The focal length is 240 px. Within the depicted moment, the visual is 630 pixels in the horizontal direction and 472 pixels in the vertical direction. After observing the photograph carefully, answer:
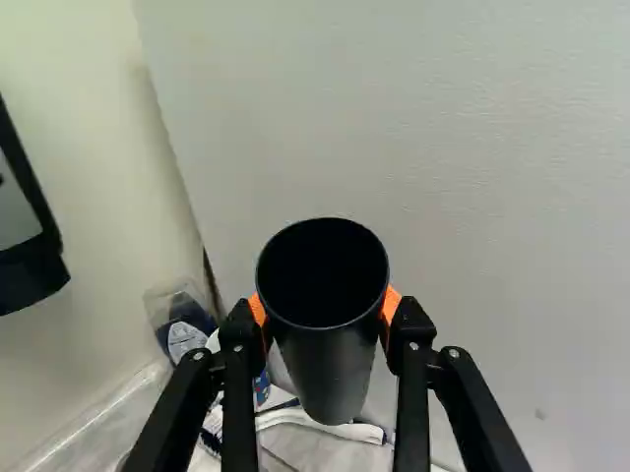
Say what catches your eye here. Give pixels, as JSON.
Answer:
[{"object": "near-upright cup", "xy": [327, 374]}]

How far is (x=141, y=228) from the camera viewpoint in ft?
1.223

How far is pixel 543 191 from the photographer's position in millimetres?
162

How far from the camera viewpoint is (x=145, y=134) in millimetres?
356

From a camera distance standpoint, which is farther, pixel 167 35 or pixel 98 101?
pixel 98 101

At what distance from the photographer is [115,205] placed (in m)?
0.340

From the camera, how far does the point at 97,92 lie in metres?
0.300

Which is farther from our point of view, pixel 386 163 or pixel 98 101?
pixel 98 101

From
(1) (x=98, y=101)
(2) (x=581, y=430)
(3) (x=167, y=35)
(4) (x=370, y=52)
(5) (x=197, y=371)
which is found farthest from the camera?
(1) (x=98, y=101)

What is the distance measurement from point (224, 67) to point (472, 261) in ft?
1.047

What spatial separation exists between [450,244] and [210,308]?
0.411m

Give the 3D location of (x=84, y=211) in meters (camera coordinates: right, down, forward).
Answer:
(-0.325, -0.045, 0.309)

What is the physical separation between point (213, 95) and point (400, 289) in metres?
0.309

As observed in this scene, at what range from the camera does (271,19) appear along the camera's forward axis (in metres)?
0.210

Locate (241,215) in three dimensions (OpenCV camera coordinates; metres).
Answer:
(-0.118, -0.042, 0.331)

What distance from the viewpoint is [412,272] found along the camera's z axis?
0.232 metres

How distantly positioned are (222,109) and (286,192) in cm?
12.5

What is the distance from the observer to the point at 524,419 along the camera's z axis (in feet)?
0.761
